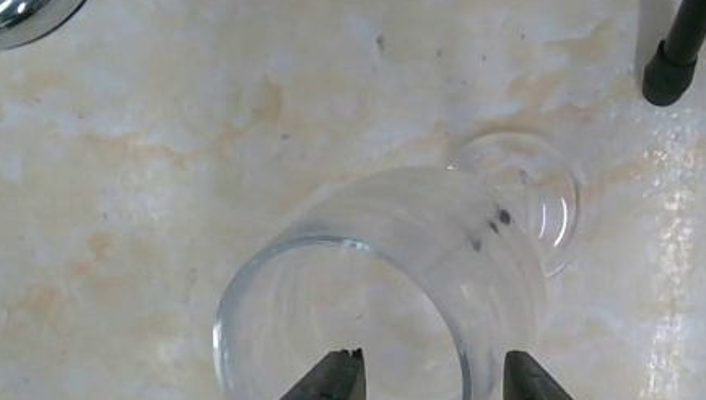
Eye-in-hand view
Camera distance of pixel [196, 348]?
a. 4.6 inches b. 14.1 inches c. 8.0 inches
b
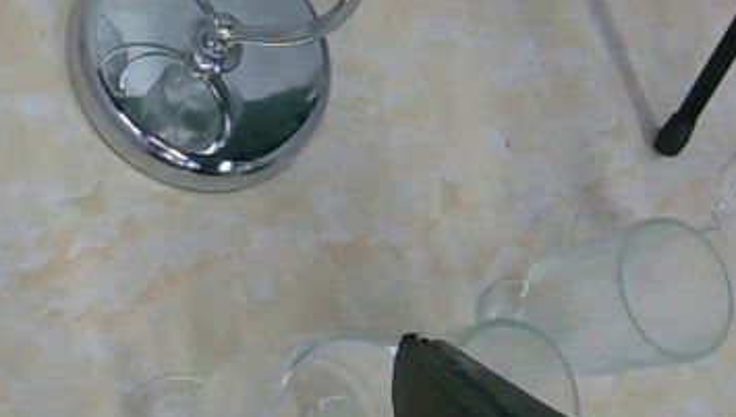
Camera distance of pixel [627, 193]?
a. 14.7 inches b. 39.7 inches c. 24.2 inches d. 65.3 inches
c
